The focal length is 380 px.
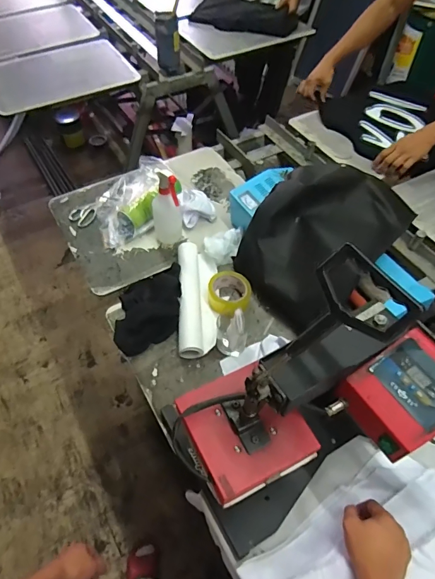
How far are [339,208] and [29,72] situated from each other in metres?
1.45

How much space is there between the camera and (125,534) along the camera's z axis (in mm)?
1283

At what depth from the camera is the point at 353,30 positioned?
1.38m

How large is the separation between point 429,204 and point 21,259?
1.84m

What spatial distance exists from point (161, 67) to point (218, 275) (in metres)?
1.15

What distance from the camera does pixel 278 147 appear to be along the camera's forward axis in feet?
4.47

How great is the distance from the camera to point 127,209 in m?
1.02

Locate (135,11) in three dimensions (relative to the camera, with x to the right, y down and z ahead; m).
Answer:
(-0.409, -1.350, 1.992)

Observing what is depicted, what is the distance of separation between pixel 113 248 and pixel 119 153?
1.81 m

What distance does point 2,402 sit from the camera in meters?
1.52

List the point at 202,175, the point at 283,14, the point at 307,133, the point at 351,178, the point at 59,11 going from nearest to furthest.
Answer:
the point at 351,178 → the point at 202,175 → the point at 307,133 → the point at 283,14 → the point at 59,11

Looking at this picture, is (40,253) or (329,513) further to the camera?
(40,253)

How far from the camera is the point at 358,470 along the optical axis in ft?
2.28

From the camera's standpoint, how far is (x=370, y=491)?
660 mm

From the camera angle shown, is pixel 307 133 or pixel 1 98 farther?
pixel 1 98

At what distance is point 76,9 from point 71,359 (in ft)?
6.17

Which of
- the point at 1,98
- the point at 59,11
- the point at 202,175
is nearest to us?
the point at 202,175

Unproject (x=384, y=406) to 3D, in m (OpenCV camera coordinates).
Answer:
(0.220, 0.156, 0.504)

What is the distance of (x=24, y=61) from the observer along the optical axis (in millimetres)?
1641

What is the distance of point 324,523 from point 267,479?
0.19m

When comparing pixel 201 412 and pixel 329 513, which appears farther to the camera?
pixel 329 513

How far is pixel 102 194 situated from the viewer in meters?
1.15

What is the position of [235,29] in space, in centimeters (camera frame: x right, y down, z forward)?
(7.7, -117.4, 187.0)
